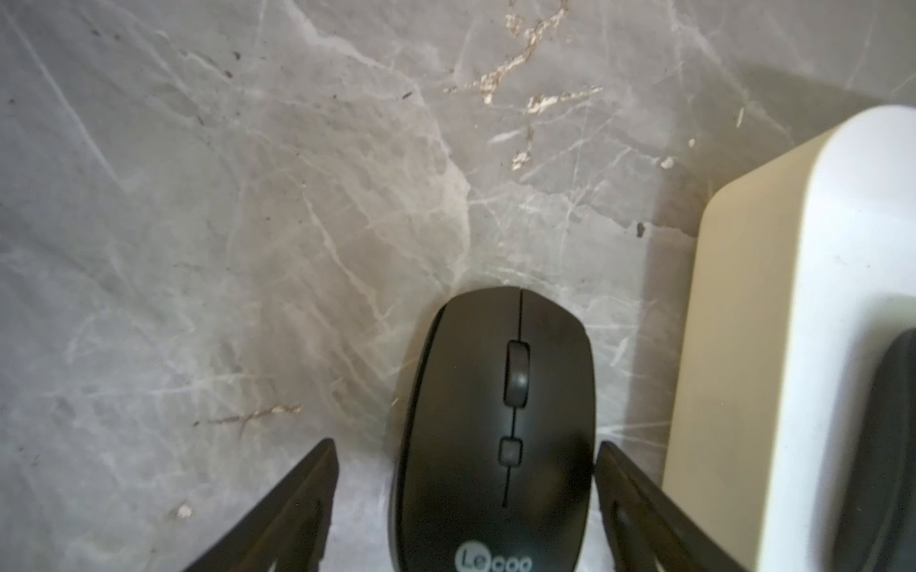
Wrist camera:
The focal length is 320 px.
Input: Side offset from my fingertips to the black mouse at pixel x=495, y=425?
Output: 10 millimeters right
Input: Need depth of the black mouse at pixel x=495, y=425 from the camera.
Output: 88 millimeters
